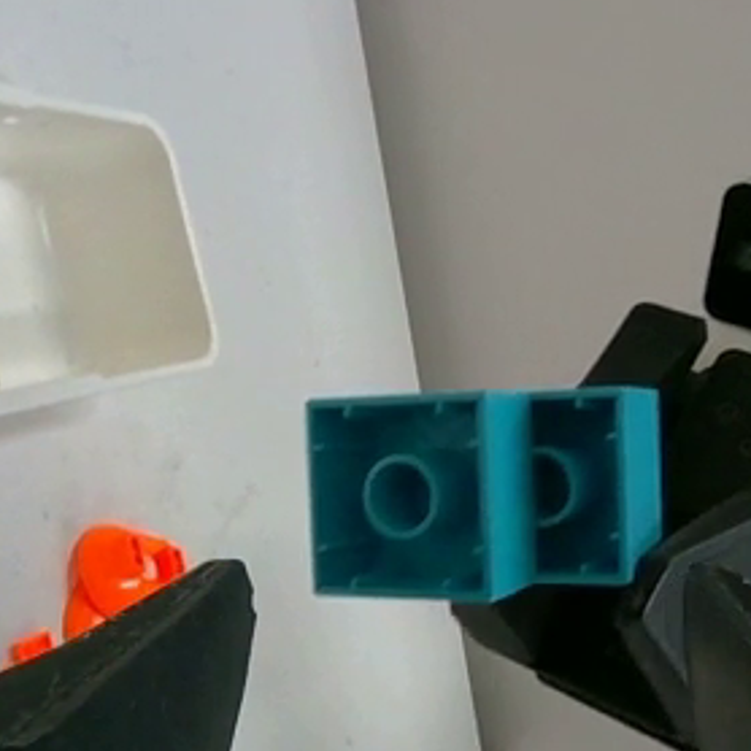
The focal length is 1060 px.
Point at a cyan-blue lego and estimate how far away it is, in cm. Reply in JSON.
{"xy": [465, 495], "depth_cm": 16.2}
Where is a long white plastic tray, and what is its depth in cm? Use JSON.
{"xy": [49, 203], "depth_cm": 41.9}
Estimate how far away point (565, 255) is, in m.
0.833
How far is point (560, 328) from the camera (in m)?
0.837
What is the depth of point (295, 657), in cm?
57.0
